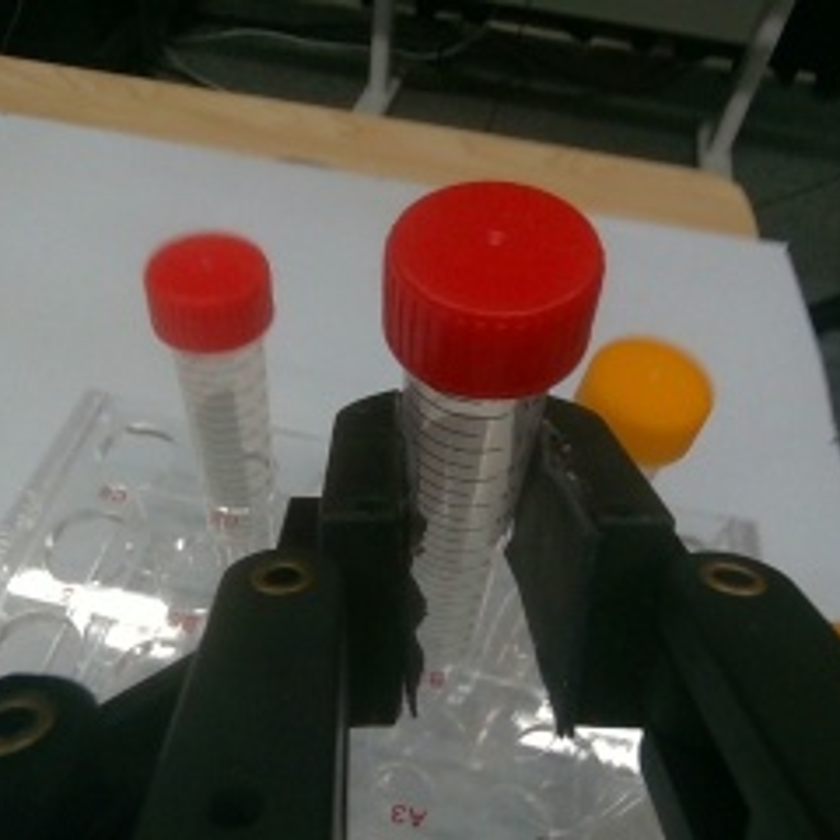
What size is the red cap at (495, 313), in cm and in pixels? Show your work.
Real size ~ 1.8 cm
Opposite edges: (495, 183), (495, 397)
Size in the image = 397 - 183 = 214 px
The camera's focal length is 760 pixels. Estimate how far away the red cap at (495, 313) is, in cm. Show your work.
Depth = focal length * real size / size in the image = 760 * 1.8 / 214 = 6.4 cm
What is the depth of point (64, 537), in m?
0.154
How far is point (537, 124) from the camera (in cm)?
168.9
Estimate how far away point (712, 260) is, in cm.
35.2
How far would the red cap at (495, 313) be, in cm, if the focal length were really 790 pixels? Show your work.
Depth = focal length * real size / size in the image = 790 * 1.8 / 214 = 6.6 cm
